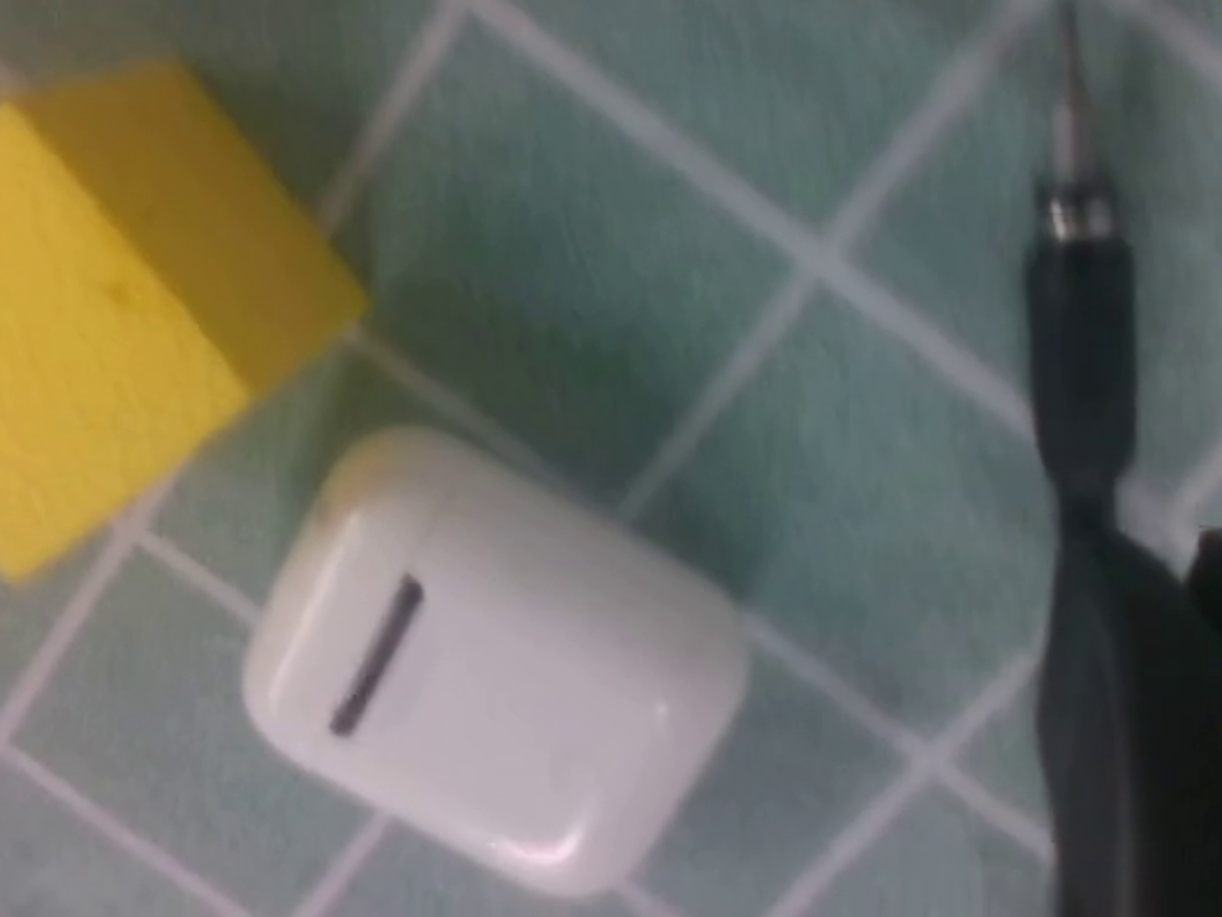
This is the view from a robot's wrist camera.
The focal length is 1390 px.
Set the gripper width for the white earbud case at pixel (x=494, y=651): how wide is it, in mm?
59 mm
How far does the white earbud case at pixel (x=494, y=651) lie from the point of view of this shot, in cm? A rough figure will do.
17 cm
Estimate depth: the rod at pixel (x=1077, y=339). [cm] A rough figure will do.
17 cm
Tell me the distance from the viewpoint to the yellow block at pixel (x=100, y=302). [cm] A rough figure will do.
16 cm
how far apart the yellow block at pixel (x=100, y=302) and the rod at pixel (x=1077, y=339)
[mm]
114 mm
